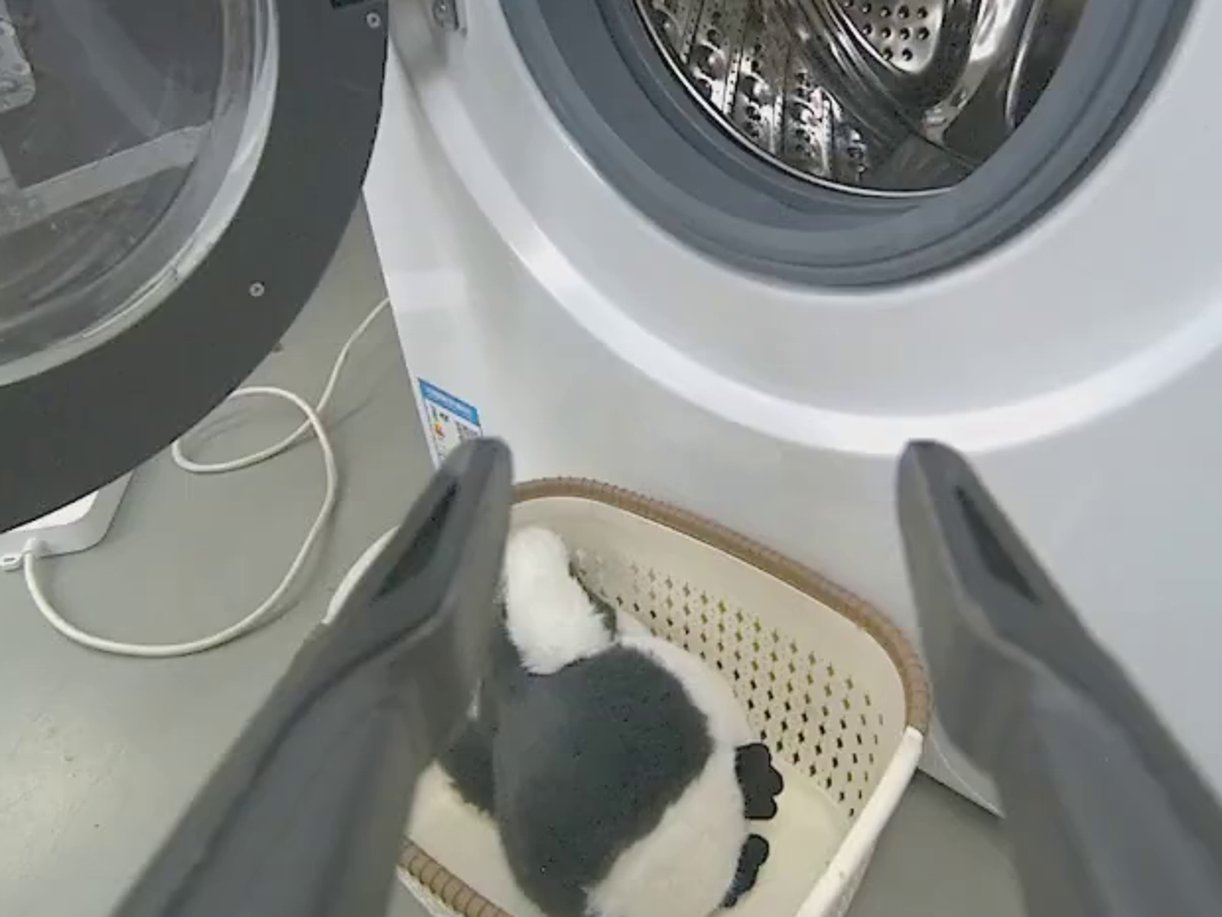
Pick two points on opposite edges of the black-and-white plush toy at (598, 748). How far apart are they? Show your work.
Physical size ≈ 13.4 cm
Edges: (507, 855), (683, 650)
Size in the image = √((683 - 507)² + (855 - 650)²) = 270 px
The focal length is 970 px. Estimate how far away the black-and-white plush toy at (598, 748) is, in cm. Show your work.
Depth = focal length × physical size / size in the image = 970 × 13.4 / 270 = 48.1 cm
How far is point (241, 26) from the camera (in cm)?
46.1
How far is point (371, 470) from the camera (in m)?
0.867
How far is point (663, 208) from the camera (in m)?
0.500
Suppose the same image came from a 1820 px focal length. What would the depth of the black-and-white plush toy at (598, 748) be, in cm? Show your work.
Depth = focal length × physical size / size in the image = 1820 × 13.4 / 270 = 90.3 cm
